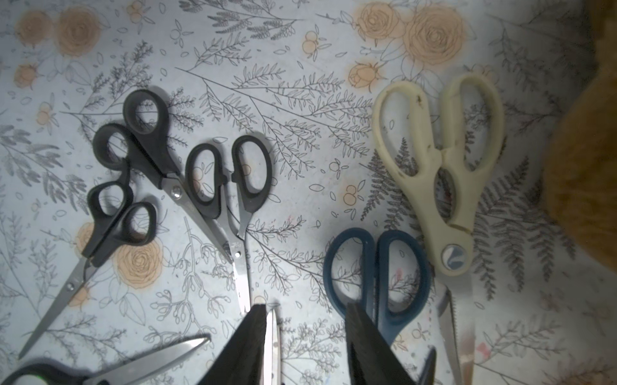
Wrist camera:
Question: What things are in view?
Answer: Several pairs of scissors, a patterned cloth or sheet, a blurry tan object and dark gripper fingers are in view.

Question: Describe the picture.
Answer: Seen from above, several pairs of scissors lie spread out on a pale surface printed with plants and flowers, with a gripper at the bottom edge.

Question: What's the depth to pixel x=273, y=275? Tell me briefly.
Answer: Somewhere near 15.5 cm.

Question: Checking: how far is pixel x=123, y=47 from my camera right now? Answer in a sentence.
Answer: The camera is 17.5 cm from pixel x=123, y=47.

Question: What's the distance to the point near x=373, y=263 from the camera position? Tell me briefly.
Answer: About 14.5 cm.

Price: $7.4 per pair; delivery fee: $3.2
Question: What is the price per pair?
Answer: $7.4 per pair

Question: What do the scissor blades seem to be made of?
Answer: Shiny metal, likely steel

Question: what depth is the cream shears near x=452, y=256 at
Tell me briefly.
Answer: Approximately 13.6 cm.

